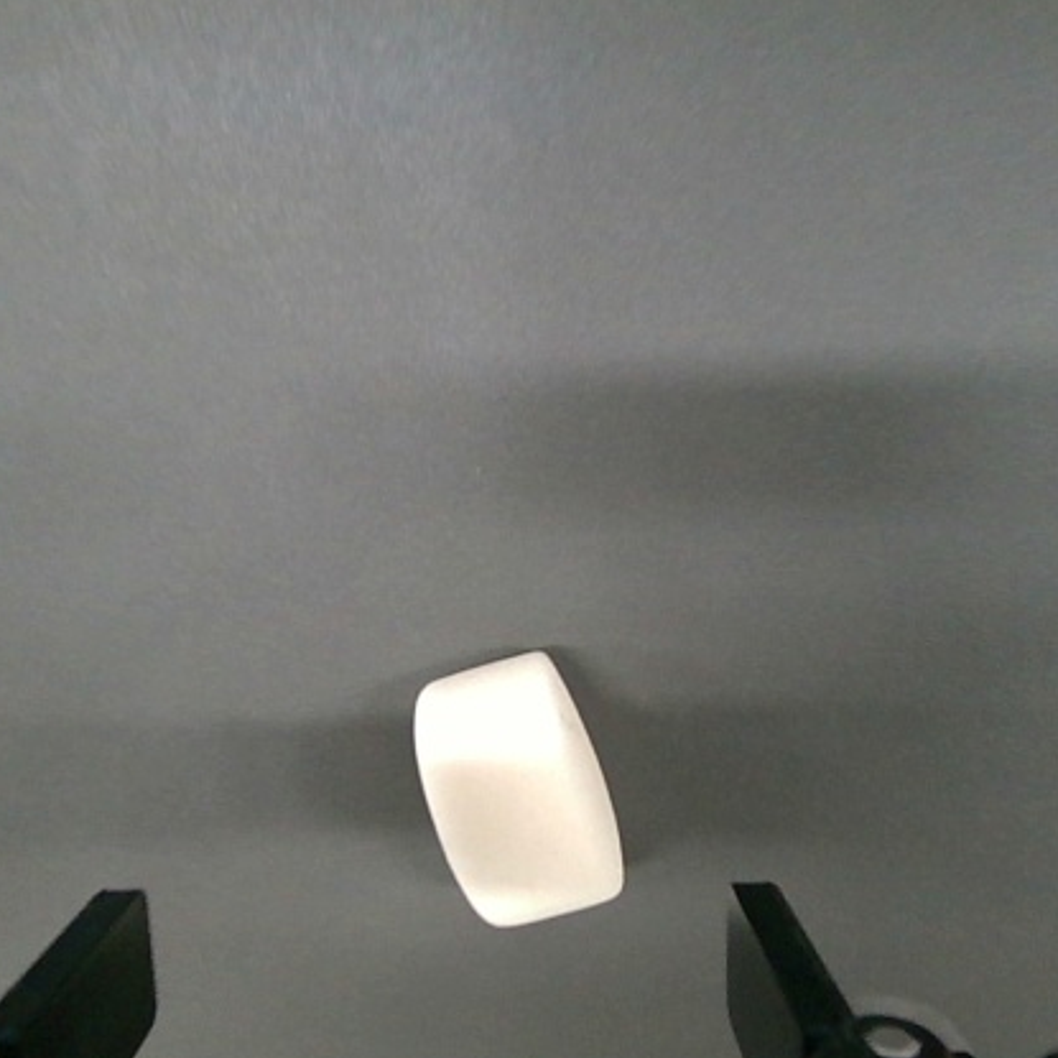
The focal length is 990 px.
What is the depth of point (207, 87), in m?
0.204
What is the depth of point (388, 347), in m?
0.218
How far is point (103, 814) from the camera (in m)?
0.256
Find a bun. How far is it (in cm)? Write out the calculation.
Pixel: (521, 791)
Edges: (475, 669), (558, 915)
Apparent size = √((558 − 475)² + (915 − 669)²) = 260 px
Real size ≈ 5.9 cm
Distance = focal length × real size / apparent size = 990 × 5.9 / 260 = 22.5 cm
